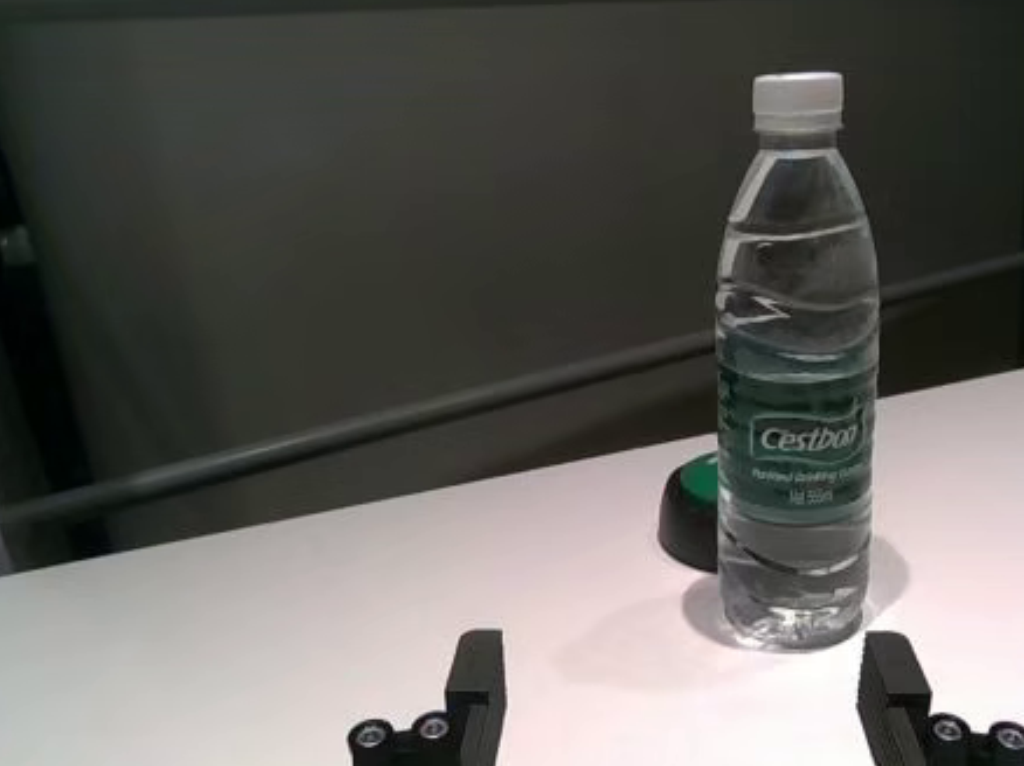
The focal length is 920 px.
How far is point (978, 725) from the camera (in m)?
0.336
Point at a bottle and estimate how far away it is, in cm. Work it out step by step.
Location: (796, 377)
Endpoints: (797, 75), (797, 648)
Apparent size = 648 - 75 = 573 px
Actual size ≈ 22.5 cm
Depth = focal length · actual size / apparent size = 920 · 22.5 / 573 = 36.1 cm
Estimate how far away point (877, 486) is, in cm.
52.7
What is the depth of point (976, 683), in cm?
35.9
